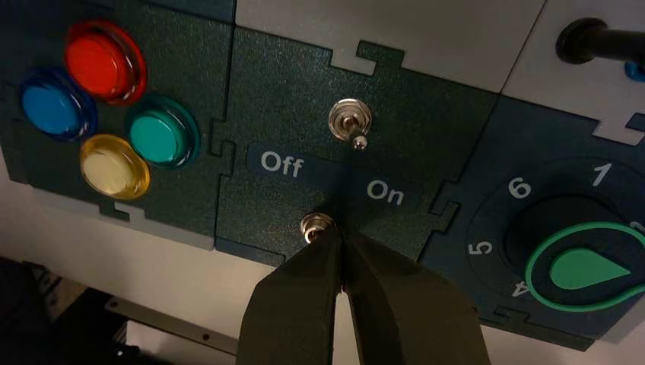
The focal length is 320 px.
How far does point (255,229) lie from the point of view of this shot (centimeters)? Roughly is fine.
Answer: About 16 centimeters
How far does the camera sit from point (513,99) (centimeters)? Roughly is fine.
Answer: About 12 centimeters
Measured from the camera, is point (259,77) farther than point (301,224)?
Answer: No
